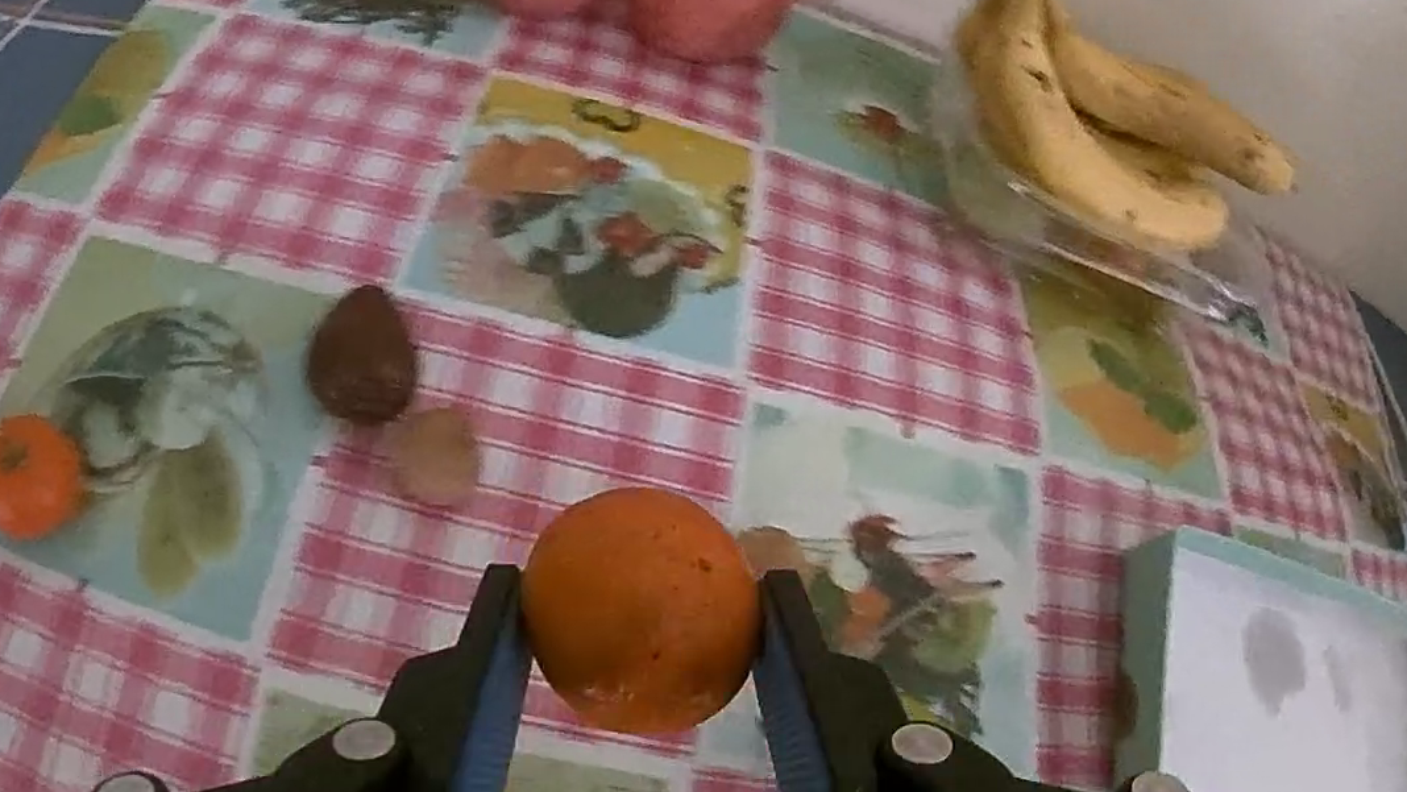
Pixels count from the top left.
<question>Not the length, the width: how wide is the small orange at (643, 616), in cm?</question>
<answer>3.2 centimetres.</answer>
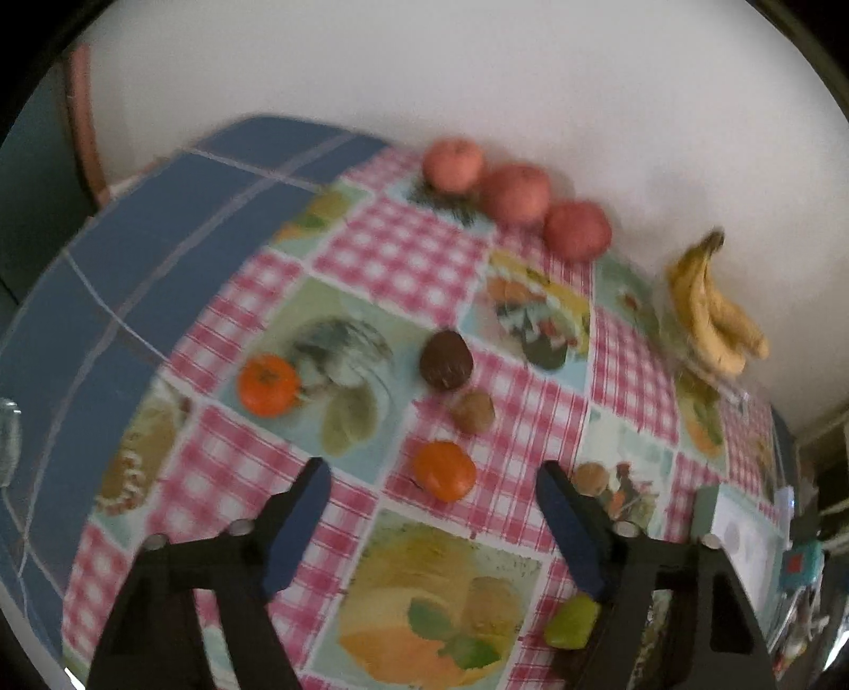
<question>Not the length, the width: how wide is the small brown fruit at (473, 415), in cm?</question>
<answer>2.7 centimetres.</answer>
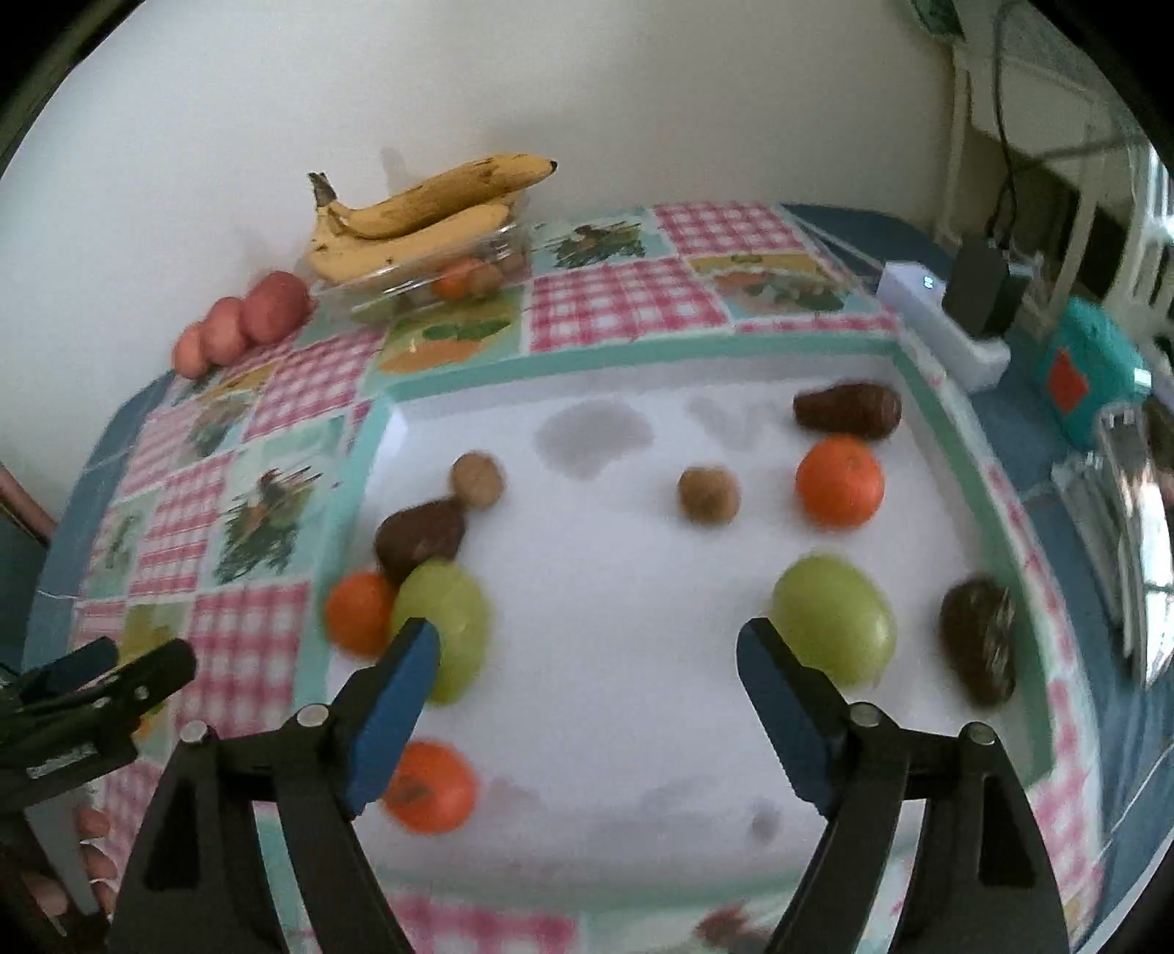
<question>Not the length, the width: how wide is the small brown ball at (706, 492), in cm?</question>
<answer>2.5 centimetres.</answer>
